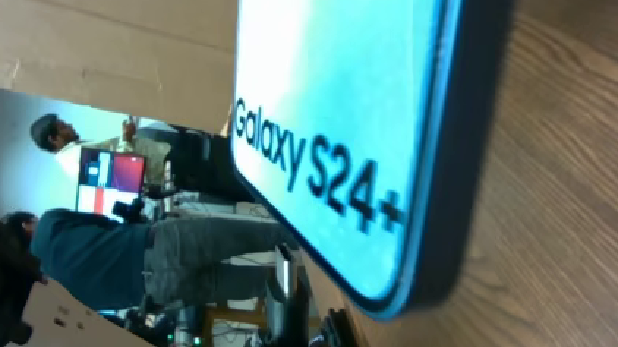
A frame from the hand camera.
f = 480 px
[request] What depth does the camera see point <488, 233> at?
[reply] 14.2 in
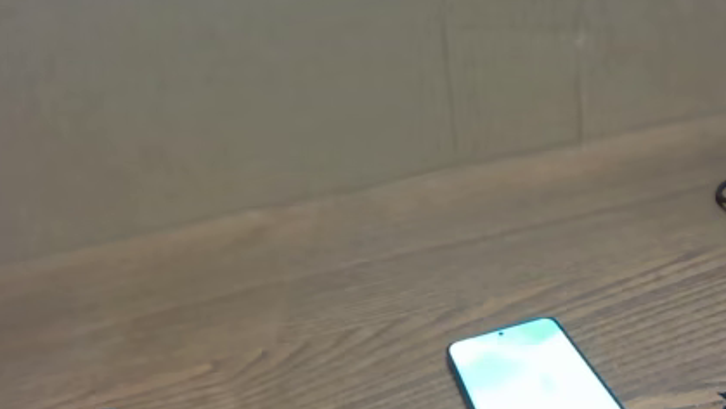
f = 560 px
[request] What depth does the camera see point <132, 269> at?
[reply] 21.3 in
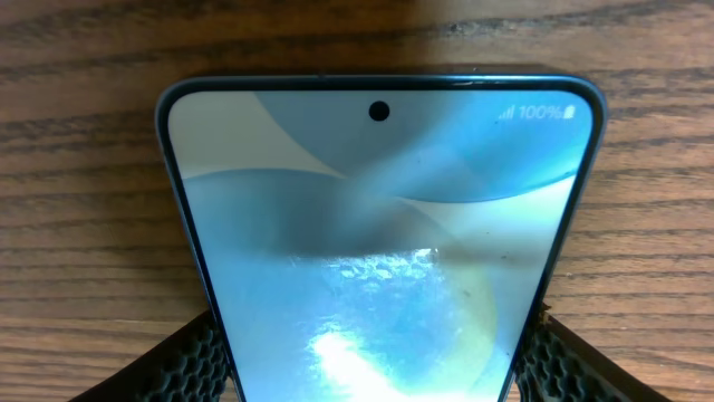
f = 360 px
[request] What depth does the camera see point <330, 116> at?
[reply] 2.6 in
